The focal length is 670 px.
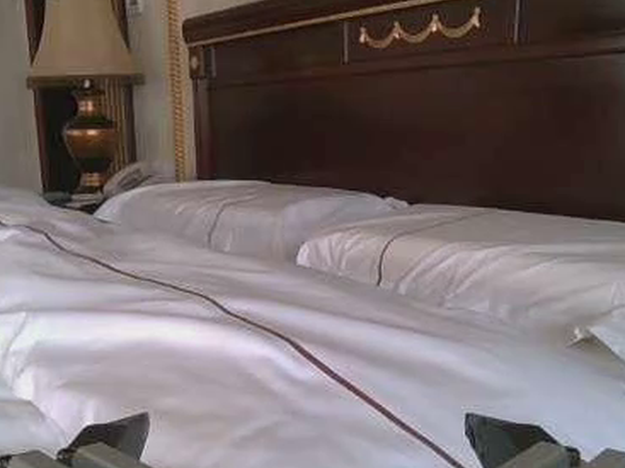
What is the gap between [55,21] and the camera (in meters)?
2.390

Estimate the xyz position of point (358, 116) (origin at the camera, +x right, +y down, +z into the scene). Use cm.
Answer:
(11.3, -29.4, 171.3)

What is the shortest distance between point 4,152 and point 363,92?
2.564m

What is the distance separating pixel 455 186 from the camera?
4.978 feet

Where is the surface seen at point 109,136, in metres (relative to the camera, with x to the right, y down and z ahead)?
(-0.764, -0.363, 2.495)

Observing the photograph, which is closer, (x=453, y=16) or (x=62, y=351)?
(x=62, y=351)

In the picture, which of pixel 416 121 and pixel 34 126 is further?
pixel 34 126

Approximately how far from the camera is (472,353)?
498 mm

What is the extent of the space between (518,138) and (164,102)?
1.515 metres

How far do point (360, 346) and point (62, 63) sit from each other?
2192 mm

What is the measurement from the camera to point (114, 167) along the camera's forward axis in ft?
8.760

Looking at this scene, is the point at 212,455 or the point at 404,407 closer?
the point at 212,455

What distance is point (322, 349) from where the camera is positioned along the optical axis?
489mm

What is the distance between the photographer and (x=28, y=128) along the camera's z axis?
11.797 feet

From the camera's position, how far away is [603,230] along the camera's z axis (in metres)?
1.067

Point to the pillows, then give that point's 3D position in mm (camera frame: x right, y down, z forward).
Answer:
(540, 271), at (300, 51, 895)

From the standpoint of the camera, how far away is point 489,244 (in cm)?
99.5

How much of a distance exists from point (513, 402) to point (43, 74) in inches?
91.28
